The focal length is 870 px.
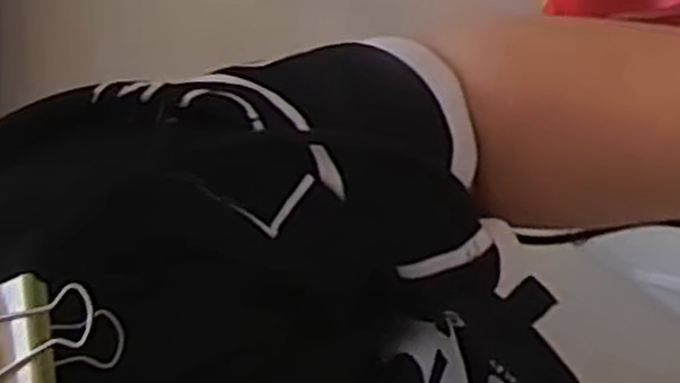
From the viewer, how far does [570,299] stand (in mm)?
1016

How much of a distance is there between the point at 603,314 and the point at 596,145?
2.285 ft

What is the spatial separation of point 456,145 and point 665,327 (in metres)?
0.748

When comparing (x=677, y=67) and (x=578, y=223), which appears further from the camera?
(x=578, y=223)

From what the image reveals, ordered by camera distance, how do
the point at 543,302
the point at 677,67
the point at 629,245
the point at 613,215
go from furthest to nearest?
the point at 629,245 → the point at 543,302 → the point at 613,215 → the point at 677,67

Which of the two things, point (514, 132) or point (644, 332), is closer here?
point (514, 132)

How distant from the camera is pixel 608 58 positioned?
1.160 ft

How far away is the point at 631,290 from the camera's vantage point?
101.8 cm

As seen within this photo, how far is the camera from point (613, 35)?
351 mm

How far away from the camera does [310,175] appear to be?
0.303 m

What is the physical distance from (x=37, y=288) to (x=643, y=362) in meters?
0.925

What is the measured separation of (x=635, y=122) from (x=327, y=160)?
0.452ft

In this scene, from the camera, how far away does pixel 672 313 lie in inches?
39.81

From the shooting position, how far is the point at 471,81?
368 millimetres

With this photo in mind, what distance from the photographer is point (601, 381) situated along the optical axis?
1031 mm

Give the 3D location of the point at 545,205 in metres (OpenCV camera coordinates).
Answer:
(0.092, 0.006, 0.397)

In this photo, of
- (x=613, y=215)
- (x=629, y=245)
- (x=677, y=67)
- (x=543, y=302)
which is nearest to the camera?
(x=677, y=67)

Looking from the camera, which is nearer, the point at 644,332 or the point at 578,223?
the point at 578,223

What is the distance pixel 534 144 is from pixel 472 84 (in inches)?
1.47

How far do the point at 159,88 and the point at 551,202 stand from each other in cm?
18.7

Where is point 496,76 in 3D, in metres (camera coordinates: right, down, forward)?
(0.064, -0.048, 0.362)

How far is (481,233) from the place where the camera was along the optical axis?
35.4cm

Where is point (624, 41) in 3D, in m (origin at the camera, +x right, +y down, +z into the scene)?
(0.113, -0.060, 0.351)
